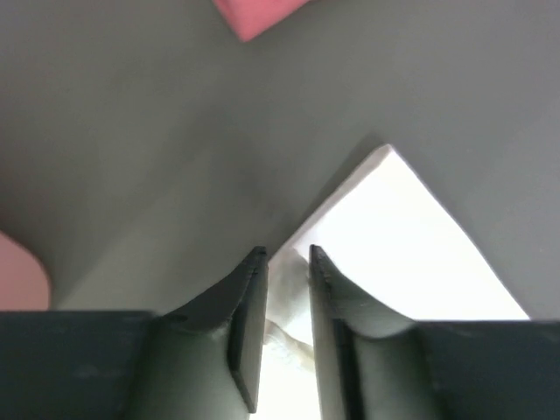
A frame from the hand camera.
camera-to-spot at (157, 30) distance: 14.6 cm.
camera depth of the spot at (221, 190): 16.0 cm.
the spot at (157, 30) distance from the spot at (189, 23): 1.4 cm.
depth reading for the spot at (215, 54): 15.3 cm.
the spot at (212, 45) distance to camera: 15.2 cm.
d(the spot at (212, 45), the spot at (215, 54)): 0.4 cm.
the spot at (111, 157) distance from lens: 14.8 cm.
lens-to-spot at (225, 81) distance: 15.5 cm.
